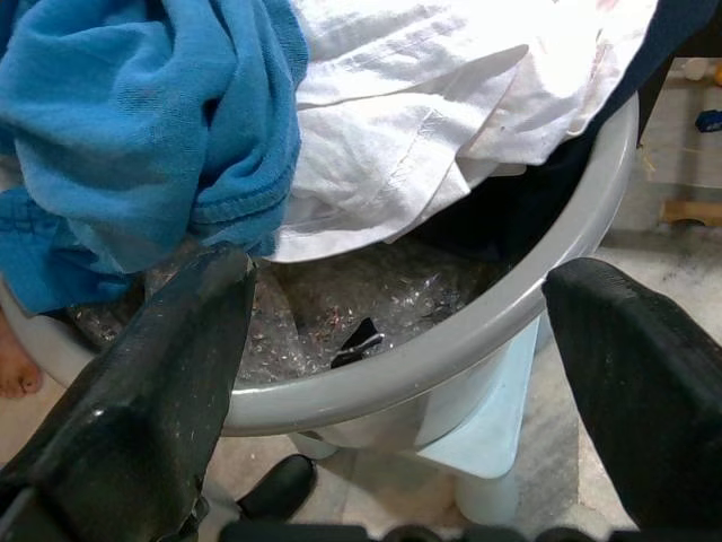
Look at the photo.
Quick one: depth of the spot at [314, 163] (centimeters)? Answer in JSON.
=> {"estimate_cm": 15.0}
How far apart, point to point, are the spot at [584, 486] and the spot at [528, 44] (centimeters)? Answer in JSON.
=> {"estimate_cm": 61.9}
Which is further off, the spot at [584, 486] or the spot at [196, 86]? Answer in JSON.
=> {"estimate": "spot at [584, 486]"}
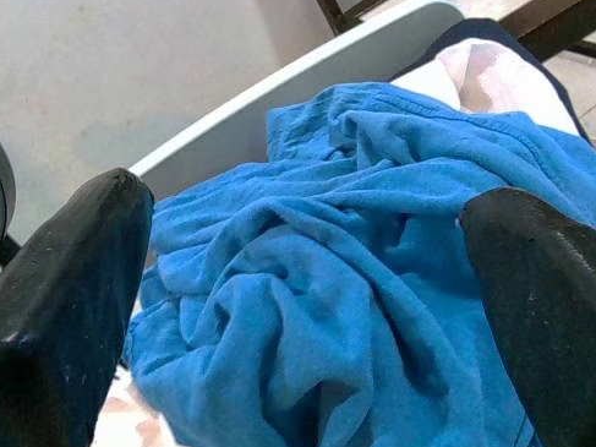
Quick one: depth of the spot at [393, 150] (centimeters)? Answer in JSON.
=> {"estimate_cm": 24.5}
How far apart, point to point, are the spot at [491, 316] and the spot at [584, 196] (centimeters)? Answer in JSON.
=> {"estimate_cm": 19.1}
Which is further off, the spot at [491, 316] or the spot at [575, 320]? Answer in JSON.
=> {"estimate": "spot at [491, 316]"}
